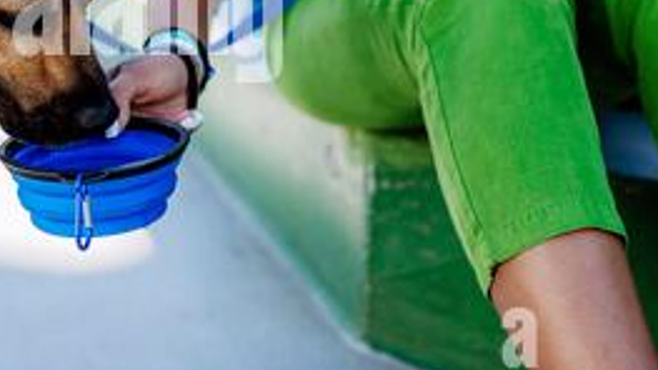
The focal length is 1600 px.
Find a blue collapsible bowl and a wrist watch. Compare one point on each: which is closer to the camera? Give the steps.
Blue collapsible bowl: pixel (98, 181), depth ≈ 108.9 cm
Wrist watch: pixel (188, 58), depth ≈ 127.2 cm
Compare the depths: 108.9 < 127.2
Closer: blue collapsible bowl
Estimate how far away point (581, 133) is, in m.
1.05
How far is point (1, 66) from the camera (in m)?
1.22
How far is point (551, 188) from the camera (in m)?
1.03
